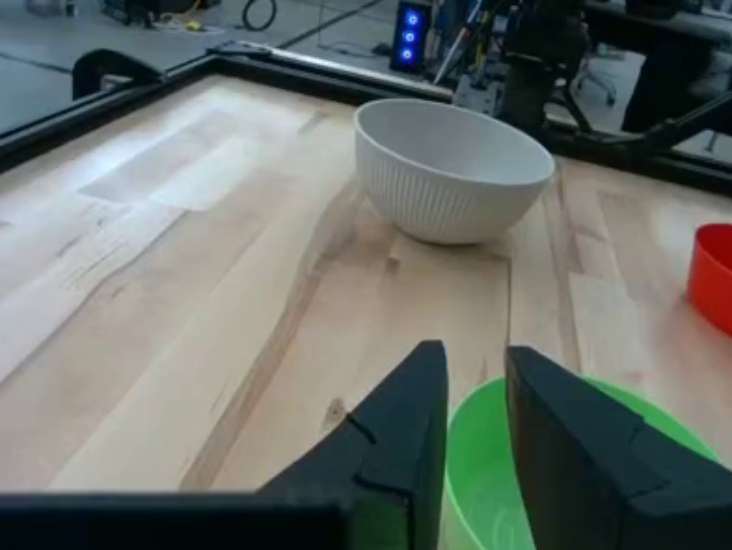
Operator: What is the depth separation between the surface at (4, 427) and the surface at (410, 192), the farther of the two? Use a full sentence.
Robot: The depth of the surface at (410, 192) minus the depth of the surface at (4, 427) comes out to 134 mm.
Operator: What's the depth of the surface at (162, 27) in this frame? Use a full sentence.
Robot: In this image, the depth of the surface at (162, 27) is roughly 3848 mm.
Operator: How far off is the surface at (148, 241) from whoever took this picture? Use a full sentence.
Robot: Measured from the camera, the surface at (148, 241) is 393 mm away.
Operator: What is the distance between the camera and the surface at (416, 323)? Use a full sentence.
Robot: The surface at (416, 323) appears at a camera distance of 361 mm.
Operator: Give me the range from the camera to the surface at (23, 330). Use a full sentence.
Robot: The surface at (23, 330) lies at roughly 307 mm from the camera.
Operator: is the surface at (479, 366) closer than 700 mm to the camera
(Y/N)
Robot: Y
